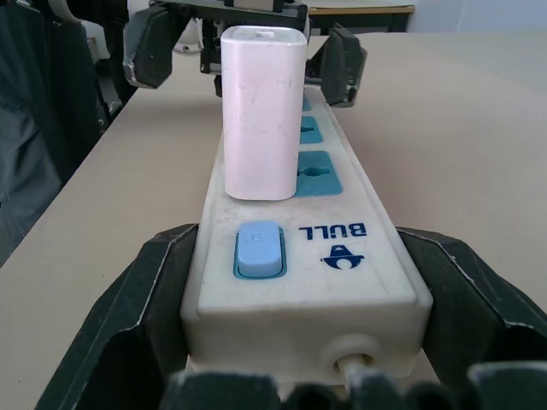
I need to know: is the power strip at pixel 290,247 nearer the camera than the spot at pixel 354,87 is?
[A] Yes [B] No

[A]

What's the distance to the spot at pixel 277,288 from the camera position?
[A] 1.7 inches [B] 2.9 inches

[B]

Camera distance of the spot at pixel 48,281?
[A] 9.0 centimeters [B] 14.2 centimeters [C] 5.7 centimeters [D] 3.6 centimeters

[B]

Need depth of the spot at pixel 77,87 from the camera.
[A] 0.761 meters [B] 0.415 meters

[A]

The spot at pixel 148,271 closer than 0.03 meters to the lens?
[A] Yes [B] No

[B]

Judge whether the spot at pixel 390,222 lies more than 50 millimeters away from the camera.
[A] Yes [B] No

[A]

